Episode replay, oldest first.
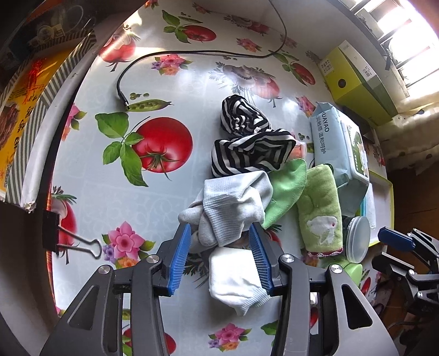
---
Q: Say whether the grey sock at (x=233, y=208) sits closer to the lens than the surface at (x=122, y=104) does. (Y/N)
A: Y.
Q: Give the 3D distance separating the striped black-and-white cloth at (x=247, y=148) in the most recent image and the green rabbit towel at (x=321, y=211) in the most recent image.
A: 119 mm.
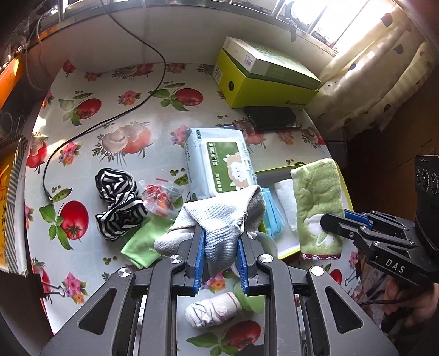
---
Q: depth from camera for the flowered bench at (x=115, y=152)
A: 263 mm.
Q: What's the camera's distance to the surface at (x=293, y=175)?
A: 185 mm.
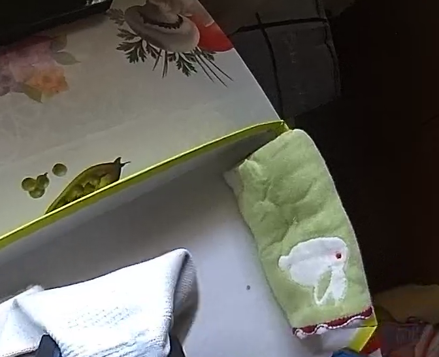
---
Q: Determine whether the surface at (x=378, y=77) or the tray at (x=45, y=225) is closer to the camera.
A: The tray at (x=45, y=225).
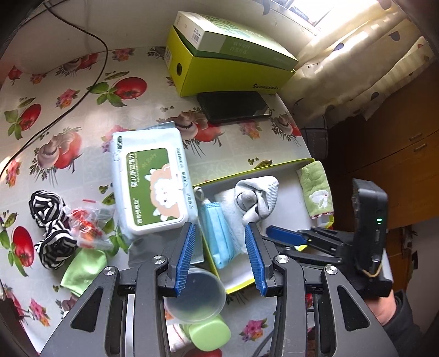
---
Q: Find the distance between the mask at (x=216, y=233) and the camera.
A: 203 mm.
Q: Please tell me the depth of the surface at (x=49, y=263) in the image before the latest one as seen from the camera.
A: 173 mm.
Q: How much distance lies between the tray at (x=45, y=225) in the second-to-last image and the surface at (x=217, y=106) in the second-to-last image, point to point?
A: 157 mm.
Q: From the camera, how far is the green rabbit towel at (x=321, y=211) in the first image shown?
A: 175 mm.
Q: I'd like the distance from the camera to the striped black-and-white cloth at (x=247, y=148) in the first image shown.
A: 160 mm.
